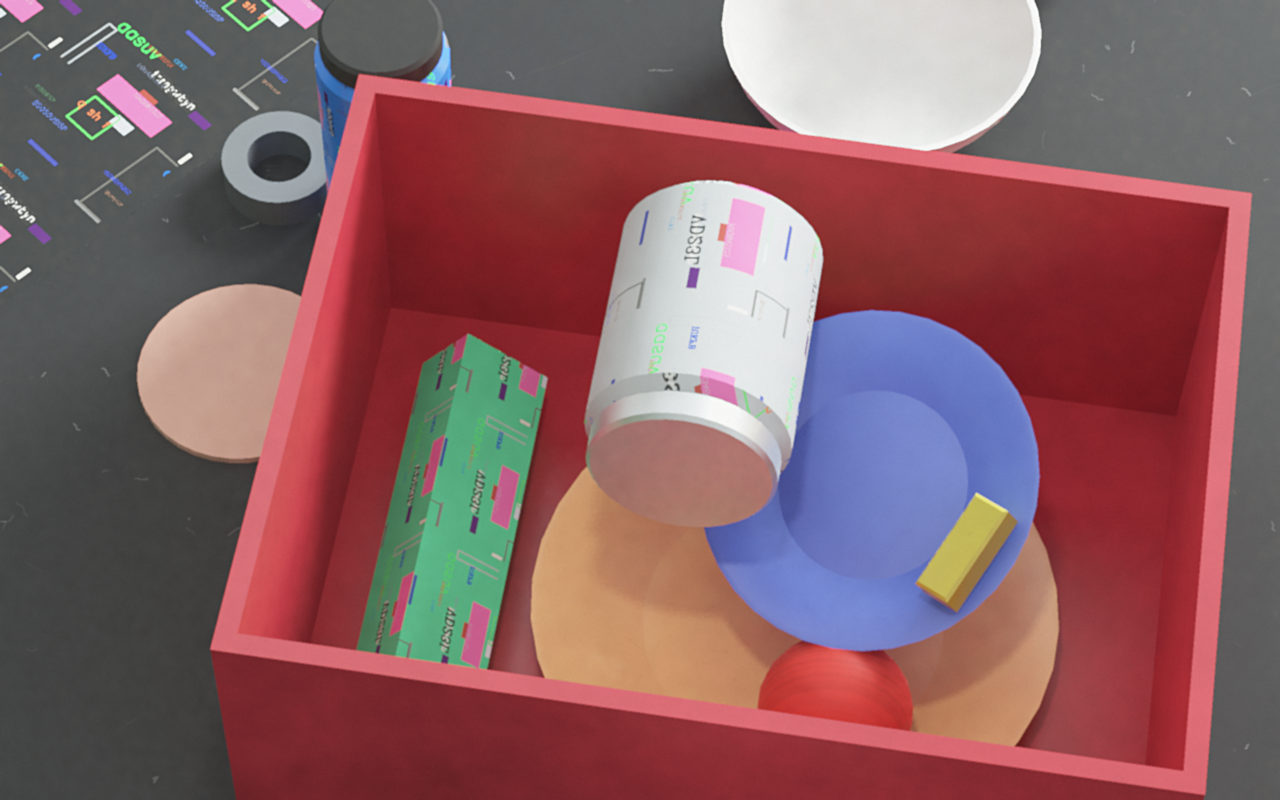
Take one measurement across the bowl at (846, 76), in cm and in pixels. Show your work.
Actual size ≈ 14.6 cm
Endpoints: (736, 76), (1031, 76)
Apparent size = 1031 − 736 = 295 px
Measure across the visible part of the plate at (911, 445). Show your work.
Actual size ≈ 14.9 cm
Endpoints: (808, 641), (968, 340)
Apparent size = √((968 − 808)² + (641 − 340)²) = 341 px
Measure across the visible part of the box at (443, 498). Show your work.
Actual size ≈ 5.8 cm
Endpoints: (394, 488), (518, 514)
Apparent size = √((518 − 394)² + (514 − 488)²) = 127 px
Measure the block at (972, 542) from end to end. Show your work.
Actual size ≈ 4.8 cm
Endpoints: (935, 598), (997, 506)
Apparent size = √((997 − 935)² + (598 − 506)²) = 111 px
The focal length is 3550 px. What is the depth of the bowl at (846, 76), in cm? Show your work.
Depth = focal length × actual size / apparent size = 3550 × 14.6 / 295 = 175.7 cm
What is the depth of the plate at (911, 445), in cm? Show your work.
Depth = focal length × actual size / apparent size = 3550 × 14.9 / 341 = 155.1 cm
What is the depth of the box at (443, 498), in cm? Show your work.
Depth = focal length × actual size / apparent size = 3550 × 5.8 / 127 = 162.1 cm
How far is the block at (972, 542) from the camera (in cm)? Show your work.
Depth = focal length × actual size / apparent size = 3550 × 4.8 / 111 = 153.5 cm
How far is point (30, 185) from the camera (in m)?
2.597
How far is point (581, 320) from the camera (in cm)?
170.7
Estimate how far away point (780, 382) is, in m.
1.490
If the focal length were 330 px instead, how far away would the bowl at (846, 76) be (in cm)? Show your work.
Depth = focal length × actual size / apparent size = 330 × 14.6 / 295 = 16.3 cm
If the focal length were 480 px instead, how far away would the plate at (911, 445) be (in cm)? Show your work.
Depth = focal length × actual size / apparent size = 480 × 14.9 / 341 = 21.0 cm
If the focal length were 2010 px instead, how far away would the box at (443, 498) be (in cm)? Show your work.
Depth = focal length × actual size / apparent size = 2010 × 5.8 / 127 = 91.8 cm
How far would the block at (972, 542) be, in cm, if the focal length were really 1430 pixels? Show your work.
Depth = focal length × actual size / apparent size = 1430 × 4.8 / 111 = 61.8 cm
